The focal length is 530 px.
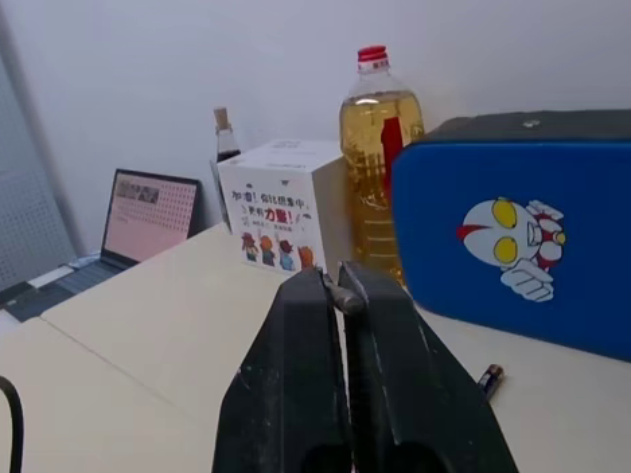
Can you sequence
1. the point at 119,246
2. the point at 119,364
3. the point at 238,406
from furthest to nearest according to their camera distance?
the point at 119,246 > the point at 119,364 > the point at 238,406

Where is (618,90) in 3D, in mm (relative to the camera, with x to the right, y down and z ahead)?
(297, -144, 538)

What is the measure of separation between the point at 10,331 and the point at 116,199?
0.57m

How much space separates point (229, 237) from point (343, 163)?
0.29m

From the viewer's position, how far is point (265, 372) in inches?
2.62

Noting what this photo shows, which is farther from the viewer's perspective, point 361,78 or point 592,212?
point 361,78

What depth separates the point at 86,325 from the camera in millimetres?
685

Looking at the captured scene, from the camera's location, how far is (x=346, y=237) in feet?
2.25

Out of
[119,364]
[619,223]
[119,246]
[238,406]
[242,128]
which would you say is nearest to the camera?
[238,406]

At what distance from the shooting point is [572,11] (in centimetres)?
53.9

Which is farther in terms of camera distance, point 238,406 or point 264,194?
point 264,194

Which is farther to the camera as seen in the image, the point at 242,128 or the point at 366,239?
the point at 242,128

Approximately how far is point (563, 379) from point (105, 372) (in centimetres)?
46.3

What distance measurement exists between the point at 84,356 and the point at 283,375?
0.63 meters

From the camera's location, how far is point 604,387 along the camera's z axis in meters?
0.47

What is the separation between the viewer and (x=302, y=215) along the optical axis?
0.67 metres

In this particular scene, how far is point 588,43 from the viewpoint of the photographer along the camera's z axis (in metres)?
0.54

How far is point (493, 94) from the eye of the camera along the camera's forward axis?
614 millimetres

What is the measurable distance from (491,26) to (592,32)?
0.331 feet

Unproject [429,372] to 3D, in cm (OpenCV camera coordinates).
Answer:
(1.4, 1.7, 6.8)

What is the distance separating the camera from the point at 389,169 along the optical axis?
609 mm

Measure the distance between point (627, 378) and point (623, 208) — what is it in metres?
0.15

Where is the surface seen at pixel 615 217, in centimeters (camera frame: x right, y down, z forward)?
(24.2, -1.6, 44.3)
